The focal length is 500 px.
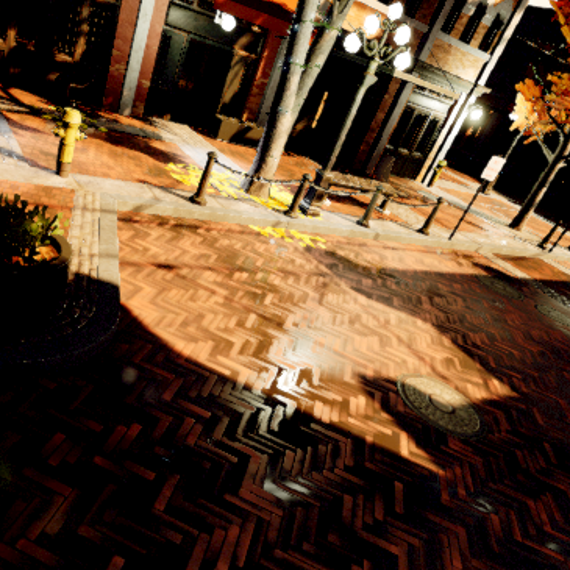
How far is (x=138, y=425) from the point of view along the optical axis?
3689 millimetres

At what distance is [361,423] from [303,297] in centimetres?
244

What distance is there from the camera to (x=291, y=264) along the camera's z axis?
7.90 meters

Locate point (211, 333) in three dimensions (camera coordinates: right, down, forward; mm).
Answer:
(-805, 529, 5275)

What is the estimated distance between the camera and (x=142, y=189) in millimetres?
7947

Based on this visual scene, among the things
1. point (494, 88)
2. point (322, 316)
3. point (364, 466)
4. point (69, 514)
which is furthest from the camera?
point (494, 88)

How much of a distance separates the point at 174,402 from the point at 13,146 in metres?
5.77

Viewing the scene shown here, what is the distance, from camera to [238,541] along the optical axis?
10.4 feet

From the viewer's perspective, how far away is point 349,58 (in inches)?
539

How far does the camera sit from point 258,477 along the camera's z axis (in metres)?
3.75

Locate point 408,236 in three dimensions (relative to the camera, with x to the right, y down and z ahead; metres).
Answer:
(2.57, -1.00, 11.48)

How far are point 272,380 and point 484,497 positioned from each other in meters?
2.14

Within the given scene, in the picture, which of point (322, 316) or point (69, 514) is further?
point (322, 316)

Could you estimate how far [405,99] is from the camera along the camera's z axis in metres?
16.4

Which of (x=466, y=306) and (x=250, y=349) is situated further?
(x=466, y=306)

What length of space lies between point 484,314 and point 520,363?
149 centimetres

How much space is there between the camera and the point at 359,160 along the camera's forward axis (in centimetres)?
1711

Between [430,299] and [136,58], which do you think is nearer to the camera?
[430,299]

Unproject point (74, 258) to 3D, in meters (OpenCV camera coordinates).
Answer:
(-2.33, -0.29, 5.23)

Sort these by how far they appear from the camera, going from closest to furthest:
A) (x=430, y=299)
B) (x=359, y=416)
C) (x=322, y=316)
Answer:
(x=359, y=416) < (x=322, y=316) < (x=430, y=299)

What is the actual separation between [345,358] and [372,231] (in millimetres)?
5273

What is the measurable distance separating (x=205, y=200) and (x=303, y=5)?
11.3 ft

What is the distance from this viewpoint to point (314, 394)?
504cm
